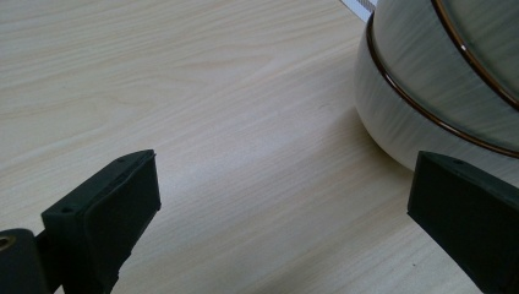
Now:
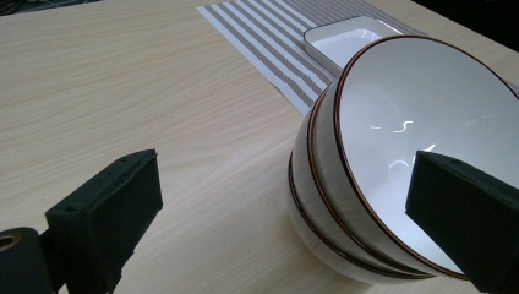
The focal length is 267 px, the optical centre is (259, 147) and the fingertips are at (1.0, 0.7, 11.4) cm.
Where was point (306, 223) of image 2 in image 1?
[396, 93]
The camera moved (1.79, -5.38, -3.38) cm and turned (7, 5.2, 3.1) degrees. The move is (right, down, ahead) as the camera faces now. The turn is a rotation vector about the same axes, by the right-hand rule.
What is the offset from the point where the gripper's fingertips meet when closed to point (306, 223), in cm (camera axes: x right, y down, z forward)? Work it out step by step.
In image 1: (396, 93)
Lens distortion: small
Without the rotation = (396, 93) rotated by (-7, -5.2, -3.1) degrees = (363, 122)
Shift in y = 122 - 223 = -101 px
Pixels from centre = 122 - 147 = -25 px
Depth = (focal length × move down - pixels from centre × move ahead) / shift = (267 × (-5.38) - (-25) × (-3.38)) / (-101) = (-1436.46 - 84.5) / (-101) = -1520.96 / (-101) = 15.1 cm
Right of the camera = (x - centre x) × depth / focal length = (306 - 259) × 15.1 / 267 = 2.7 cm
Down from the camera = (y - centre y) × depth / focal length = (223 - 147) × 15.1 / 267 = 4.3 cm
From the fingertips = (right, down, depth) - fingertips = (2.7, 4.3, 15.1) - (1.0, 0.7, 11.4) = (1.7, 3.6, 3.7) cm
Between the fingers? no
